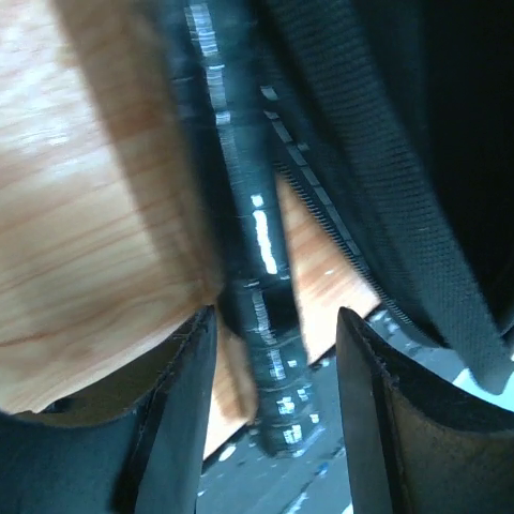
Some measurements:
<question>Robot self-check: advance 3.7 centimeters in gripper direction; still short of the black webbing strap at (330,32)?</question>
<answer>no</answer>
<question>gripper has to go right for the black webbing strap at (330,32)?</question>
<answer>yes</answer>
